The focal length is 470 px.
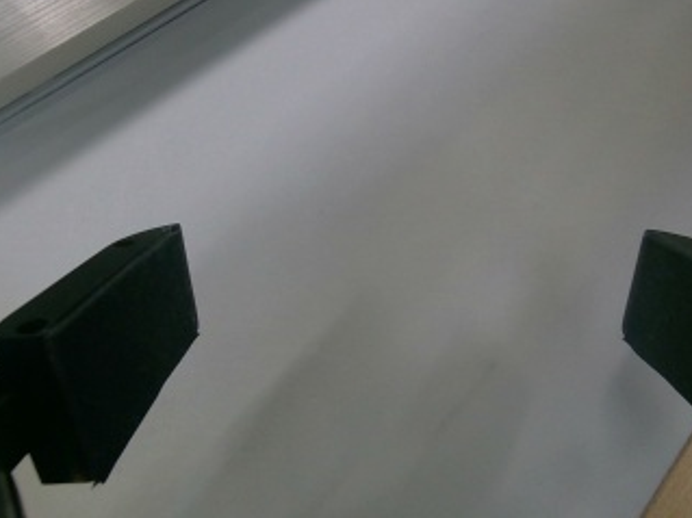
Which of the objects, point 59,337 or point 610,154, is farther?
point 610,154

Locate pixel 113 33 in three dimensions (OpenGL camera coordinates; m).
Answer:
(-0.098, 0.096, -0.205)

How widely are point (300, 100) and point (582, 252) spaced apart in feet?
0.383

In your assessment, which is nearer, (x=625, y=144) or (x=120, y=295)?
(x=120, y=295)

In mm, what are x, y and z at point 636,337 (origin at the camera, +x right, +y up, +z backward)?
(60, -16, -92)

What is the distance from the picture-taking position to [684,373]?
80 millimetres

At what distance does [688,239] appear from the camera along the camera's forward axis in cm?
8.4

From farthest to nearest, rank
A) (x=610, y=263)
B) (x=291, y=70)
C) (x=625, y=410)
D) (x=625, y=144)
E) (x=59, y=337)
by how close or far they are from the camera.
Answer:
(x=291, y=70) → (x=625, y=144) → (x=610, y=263) → (x=625, y=410) → (x=59, y=337)

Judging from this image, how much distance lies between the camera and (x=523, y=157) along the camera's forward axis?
156 millimetres

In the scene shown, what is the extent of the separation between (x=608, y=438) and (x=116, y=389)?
10.8 cm

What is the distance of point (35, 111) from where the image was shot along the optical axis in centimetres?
20.1

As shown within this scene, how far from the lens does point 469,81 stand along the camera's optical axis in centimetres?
17.8

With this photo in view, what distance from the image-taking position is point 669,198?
5.54 inches

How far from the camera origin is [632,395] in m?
0.114

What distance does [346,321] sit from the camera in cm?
13.5

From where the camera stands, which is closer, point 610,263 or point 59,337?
point 59,337

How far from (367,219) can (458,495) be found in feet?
0.273

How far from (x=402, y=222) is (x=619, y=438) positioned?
0.084 meters

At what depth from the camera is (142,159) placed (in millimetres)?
180

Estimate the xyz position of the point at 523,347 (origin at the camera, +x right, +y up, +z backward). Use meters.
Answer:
(0.048, -0.024, -0.124)

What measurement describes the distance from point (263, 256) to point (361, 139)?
2.21 inches

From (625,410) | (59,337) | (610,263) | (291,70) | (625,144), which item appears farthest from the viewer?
(291,70)
